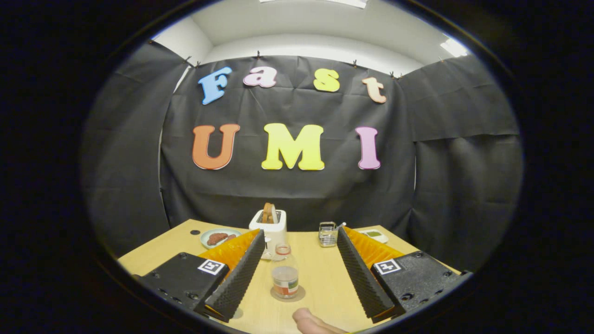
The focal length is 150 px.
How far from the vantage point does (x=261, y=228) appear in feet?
1.481

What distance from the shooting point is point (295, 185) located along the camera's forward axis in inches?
32.22

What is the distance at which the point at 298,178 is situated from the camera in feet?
2.696

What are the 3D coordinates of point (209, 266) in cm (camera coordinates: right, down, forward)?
(-5.6, 6.5, 6.1)

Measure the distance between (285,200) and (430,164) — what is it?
0.993 metres

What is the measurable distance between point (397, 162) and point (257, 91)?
3.547 feet

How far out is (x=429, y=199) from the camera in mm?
754

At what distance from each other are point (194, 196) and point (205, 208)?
0.378 feet

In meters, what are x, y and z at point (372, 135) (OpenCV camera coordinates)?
(0.447, -0.268, 0.863)

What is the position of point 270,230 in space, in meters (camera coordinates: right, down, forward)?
(-0.100, 0.213, 0.450)

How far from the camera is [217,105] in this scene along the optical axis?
2.653 ft

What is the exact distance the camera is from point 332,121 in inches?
34.19

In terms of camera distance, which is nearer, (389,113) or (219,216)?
(219,216)

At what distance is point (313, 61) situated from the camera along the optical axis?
87.8cm

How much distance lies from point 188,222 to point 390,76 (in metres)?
2.000

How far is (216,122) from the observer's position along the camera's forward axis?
80.6cm

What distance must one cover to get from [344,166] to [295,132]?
0.354 m

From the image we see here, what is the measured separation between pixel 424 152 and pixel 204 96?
1643mm

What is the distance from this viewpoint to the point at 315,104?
86.4 centimetres
